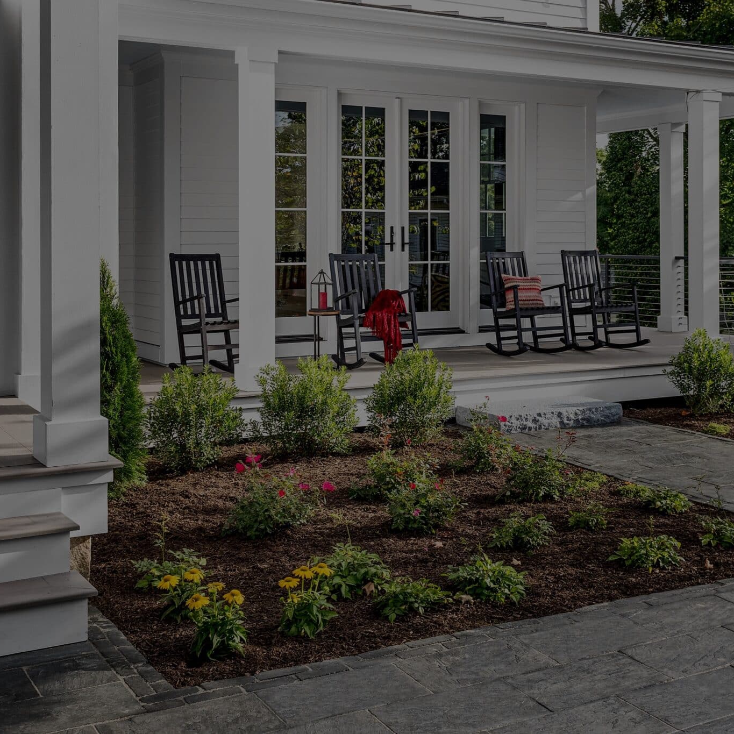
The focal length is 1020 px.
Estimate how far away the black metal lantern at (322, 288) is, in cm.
889.1
